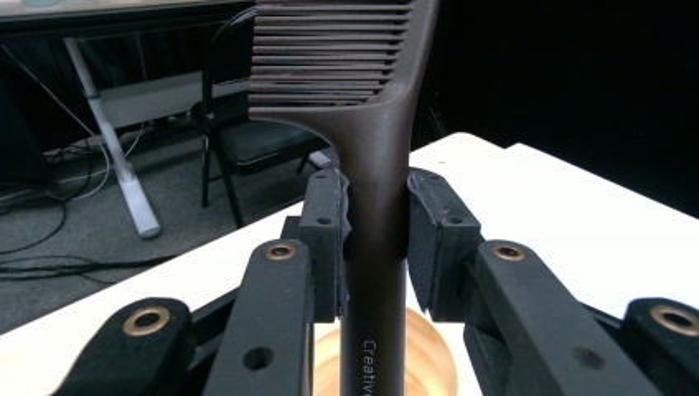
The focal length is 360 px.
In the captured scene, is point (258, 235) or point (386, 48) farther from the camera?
point (258, 235)

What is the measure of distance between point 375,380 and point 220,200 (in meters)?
1.46

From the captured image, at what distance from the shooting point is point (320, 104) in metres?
0.10

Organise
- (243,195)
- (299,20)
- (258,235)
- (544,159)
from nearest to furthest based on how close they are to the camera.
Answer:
(299,20) < (258,235) < (544,159) < (243,195)

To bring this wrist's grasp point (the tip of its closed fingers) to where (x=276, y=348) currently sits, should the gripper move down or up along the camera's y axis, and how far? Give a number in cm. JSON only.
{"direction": "down", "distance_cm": 2.0}

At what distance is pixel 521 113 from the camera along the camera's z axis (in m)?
1.15

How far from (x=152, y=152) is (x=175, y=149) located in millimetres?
104

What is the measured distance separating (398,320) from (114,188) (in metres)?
1.72

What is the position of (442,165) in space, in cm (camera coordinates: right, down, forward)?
(13.5, -4.7, 52.3)

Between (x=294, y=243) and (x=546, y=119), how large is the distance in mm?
1203

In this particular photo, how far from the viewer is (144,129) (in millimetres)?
1750

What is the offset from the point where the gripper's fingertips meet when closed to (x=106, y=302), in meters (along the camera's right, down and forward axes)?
(-0.234, 0.094, 0.215)

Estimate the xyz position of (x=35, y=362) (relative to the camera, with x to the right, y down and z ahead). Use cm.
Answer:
(-24.9, 13.0, 28.2)

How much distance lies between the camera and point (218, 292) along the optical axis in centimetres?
33.9

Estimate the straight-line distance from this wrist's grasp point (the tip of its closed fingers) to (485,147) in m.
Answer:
0.51

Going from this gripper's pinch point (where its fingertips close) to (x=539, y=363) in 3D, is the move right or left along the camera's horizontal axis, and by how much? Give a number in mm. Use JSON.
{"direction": "right", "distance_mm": 17}

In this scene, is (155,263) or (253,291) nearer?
(253,291)

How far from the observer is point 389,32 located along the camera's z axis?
98 millimetres

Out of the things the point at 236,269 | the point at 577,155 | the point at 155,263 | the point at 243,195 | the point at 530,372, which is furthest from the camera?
the point at 243,195

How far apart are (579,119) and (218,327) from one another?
1173 mm

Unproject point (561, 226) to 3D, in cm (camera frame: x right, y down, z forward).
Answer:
(23.8, 3.2, 40.0)

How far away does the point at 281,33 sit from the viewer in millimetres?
99

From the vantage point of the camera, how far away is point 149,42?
5.050ft

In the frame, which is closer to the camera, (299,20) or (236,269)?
(299,20)

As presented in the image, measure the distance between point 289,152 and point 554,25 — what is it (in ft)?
2.67

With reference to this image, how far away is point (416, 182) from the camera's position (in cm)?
10.1

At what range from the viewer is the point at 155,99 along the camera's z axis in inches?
56.35
